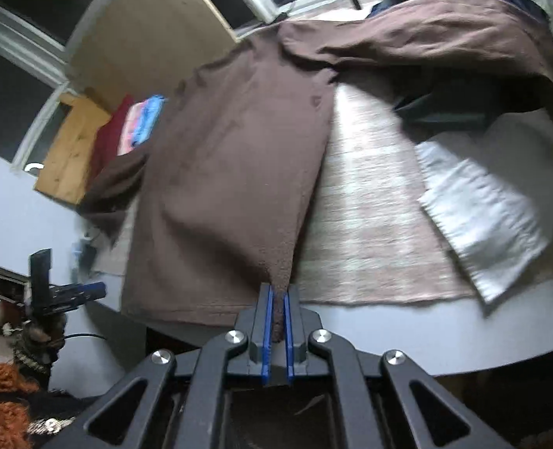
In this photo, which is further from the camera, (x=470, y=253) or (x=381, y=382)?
(x=470, y=253)

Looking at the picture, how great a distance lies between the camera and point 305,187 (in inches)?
8.78

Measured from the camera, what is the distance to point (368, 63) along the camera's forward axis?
23.0cm

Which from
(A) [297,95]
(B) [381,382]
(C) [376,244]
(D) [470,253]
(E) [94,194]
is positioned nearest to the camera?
(B) [381,382]

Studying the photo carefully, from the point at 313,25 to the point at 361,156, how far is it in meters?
0.26

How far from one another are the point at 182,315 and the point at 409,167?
0.29 meters

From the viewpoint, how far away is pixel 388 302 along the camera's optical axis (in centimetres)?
18.0

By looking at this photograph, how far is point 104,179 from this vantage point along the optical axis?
394 millimetres

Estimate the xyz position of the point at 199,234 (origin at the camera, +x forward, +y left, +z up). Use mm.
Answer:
(265, 89, -11)

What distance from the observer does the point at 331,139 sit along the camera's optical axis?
258 mm

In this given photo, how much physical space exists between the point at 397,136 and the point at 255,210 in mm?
169

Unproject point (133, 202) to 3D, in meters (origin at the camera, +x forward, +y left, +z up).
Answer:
(0.430, 0.294, 0.047)

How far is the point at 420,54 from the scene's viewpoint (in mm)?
151

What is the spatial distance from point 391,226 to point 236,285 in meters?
0.16

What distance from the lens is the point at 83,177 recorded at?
1.927 feet

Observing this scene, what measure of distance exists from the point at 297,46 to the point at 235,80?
119 mm

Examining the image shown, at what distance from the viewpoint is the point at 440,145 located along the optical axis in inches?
7.05

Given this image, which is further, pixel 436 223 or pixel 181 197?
pixel 181 197

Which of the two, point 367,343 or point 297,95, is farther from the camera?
point 297,95

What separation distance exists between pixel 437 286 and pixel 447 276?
1.2 cm

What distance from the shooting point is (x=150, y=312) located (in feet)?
0.88

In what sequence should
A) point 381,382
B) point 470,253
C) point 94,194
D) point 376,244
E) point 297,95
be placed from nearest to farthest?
point 381,382, point 470,253, point 376,244, point 297,95, point 94,194

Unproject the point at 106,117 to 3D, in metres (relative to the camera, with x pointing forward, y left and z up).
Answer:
(0.625, 0.600, 0.379)
